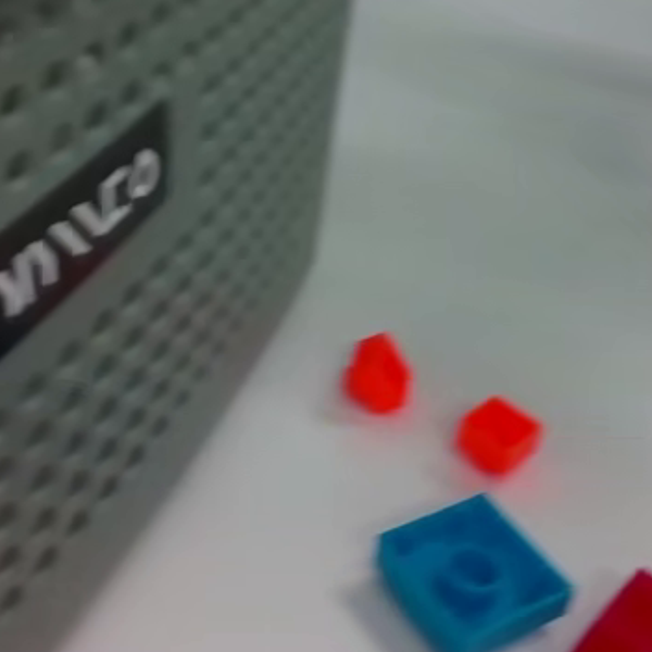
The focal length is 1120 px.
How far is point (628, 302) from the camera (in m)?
0.37
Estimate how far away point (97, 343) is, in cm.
20.1
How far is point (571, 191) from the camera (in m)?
0.42
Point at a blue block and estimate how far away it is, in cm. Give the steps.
Location: (471, 582)
Endpoints: (442, 510), (508, 643)
Span in the image = √((508 - 442)² + (643 - 510)²) = 148 px
True span ≈ 3.3 cm
Distance = focal length · true span / span in the image = 1120 · 3.3 / 148 = 25.0 cm
